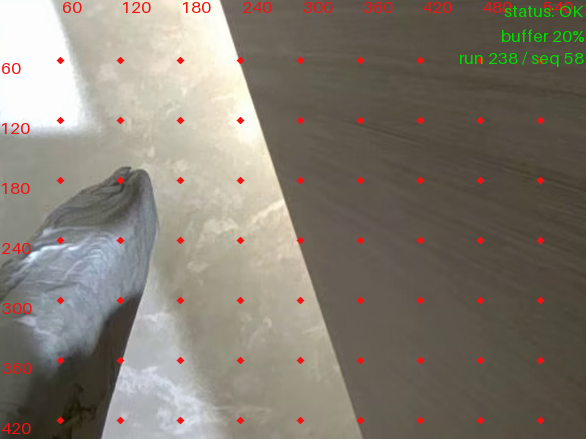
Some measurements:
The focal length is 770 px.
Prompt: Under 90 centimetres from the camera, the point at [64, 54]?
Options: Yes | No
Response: Yes

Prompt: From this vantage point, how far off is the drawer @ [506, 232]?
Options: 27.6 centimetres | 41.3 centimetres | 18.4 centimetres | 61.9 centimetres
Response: 18.4 centimetres

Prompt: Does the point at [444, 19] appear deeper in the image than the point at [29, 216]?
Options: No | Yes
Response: No

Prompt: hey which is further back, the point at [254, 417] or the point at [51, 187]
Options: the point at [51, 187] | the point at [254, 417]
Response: the point at [254, 417]

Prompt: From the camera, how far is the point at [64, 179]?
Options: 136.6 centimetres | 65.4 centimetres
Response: 65.4 centimetres

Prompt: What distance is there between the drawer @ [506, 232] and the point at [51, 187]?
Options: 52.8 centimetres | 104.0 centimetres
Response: 52.8 centimetres

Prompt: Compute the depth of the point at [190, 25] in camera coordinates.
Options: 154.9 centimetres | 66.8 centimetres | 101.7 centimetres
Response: 66.8 centimetres

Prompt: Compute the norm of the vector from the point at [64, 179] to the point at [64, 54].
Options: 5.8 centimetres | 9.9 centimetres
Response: 9.9 centimetres

